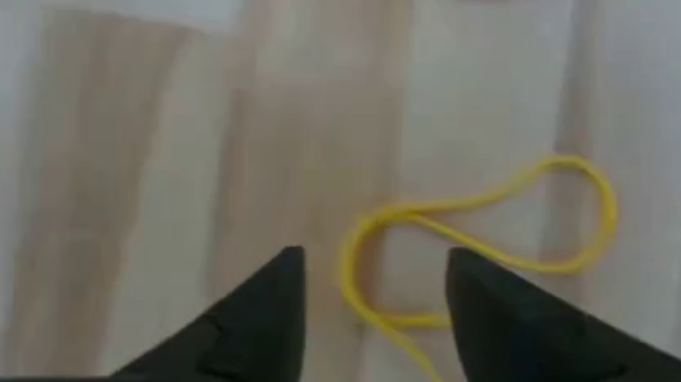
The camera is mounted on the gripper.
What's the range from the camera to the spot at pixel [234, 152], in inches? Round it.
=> 5 inches
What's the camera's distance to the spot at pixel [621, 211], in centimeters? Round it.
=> 16 centimeters
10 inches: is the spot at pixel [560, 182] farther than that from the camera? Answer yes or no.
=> No
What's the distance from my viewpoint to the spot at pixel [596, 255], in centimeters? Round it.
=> 16 centimeters
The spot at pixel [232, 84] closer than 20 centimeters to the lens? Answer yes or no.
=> Yes
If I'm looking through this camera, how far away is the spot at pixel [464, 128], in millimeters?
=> 145 millimeters
